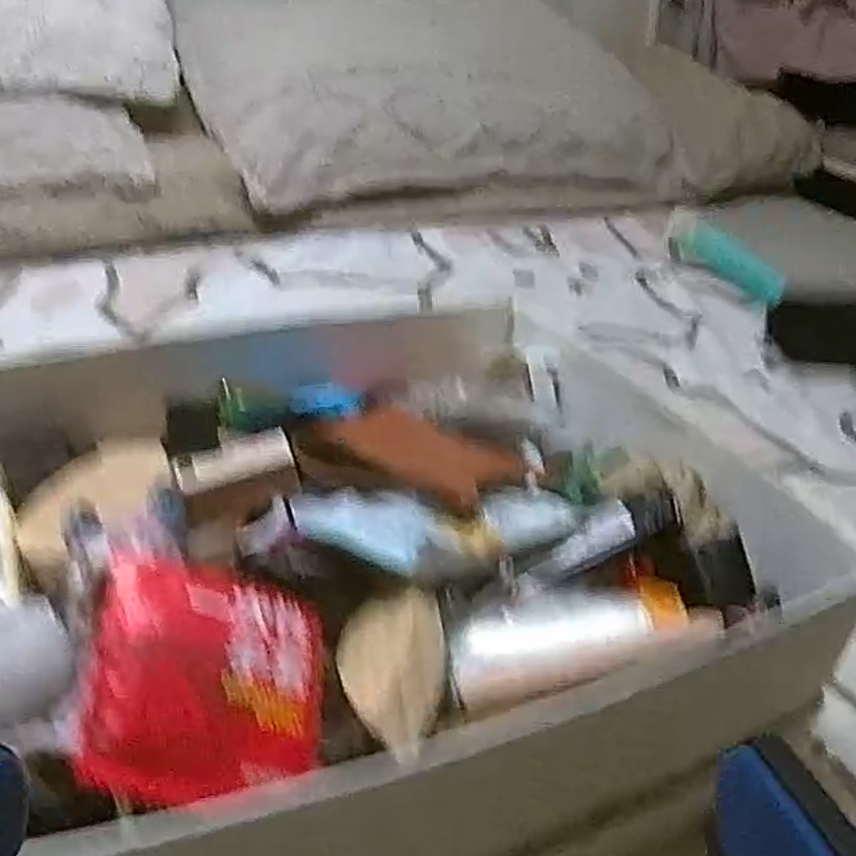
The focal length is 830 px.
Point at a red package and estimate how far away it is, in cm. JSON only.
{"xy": [199, 699], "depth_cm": 20.7}
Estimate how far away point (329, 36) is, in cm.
98.2
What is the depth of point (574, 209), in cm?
102.0
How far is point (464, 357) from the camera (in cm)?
44.6
